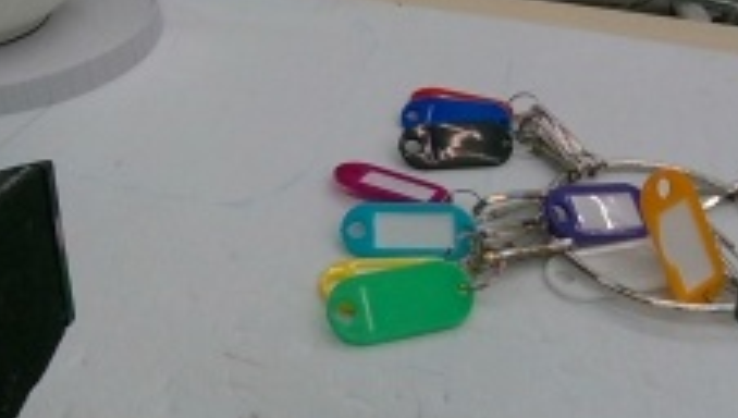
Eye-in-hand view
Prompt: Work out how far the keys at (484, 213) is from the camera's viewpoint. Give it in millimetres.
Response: 267 mm

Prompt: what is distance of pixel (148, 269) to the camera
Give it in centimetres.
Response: 24.1 cm

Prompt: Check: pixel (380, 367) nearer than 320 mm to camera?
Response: Yes

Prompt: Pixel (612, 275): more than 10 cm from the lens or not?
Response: Yes

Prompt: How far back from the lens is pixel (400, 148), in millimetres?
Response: 293 mm

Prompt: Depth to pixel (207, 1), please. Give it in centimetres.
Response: 41.0 cm

